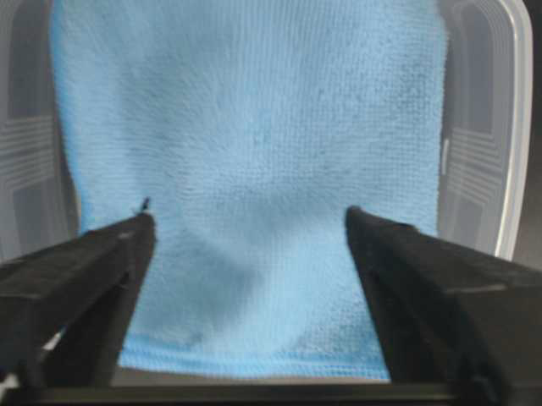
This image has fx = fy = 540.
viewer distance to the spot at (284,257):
0.222 meters
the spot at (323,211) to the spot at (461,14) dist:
0.093 meters
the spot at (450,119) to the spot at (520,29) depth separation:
0.046 meters
